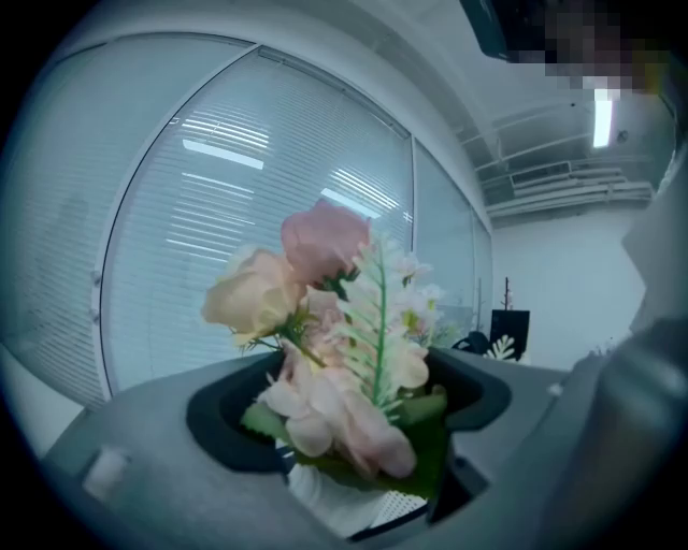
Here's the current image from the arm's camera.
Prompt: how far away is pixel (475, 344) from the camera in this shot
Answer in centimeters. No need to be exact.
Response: Approx. 65 centimeters.

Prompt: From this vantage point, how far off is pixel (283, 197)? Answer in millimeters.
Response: Approx. 483 millimeters.

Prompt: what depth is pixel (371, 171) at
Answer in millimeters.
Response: Approx. 699 millimeters.

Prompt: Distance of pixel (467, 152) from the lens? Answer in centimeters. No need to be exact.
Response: Approx. 178 centimeters.

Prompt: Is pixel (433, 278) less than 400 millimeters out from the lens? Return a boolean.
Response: False

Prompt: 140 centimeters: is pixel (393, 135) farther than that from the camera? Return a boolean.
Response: False

